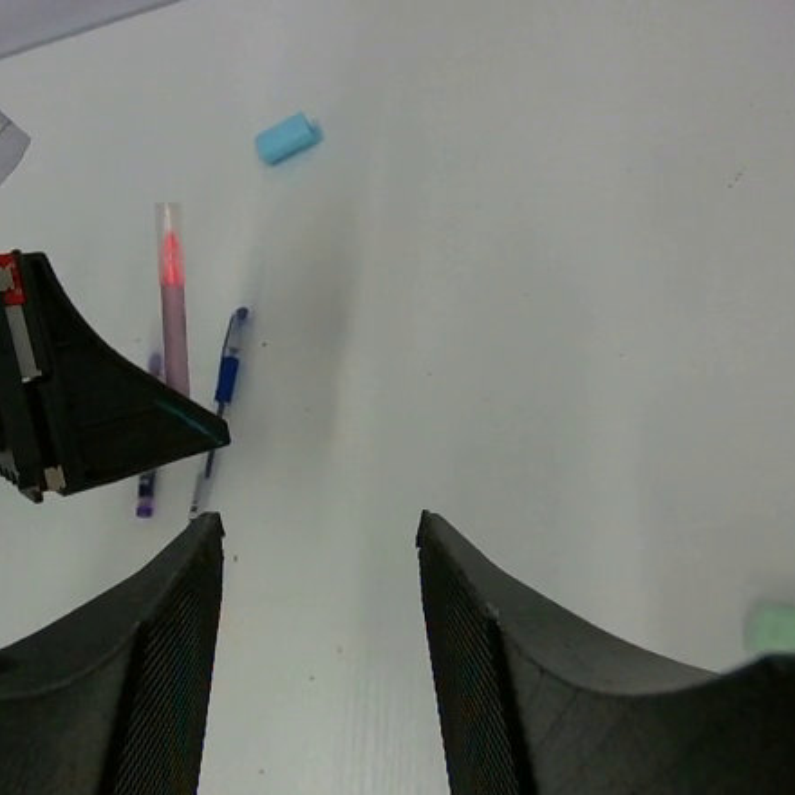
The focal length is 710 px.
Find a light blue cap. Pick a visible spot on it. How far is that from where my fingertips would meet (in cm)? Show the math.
Where the fingertips would meet: pixel (318, 534), depth ≈ 14.9 cm
Light blue cap: pixel (288, 138), depth ≈ 48.8 cm
Ahead = object depth − fingertip depth = 48.8 − 14.9 = 33.9 cm
Right of the fingertips ≈ -2.5 cm
Down from the fingertips ≈ -22.7 cm
Straight-line distance = √(ahead² + right² + down²) = √(33.9² + (-2.5)² + (-22.7)²) = 40.9 cm
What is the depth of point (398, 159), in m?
0.464
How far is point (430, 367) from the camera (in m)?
0.401
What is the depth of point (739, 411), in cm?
33.2
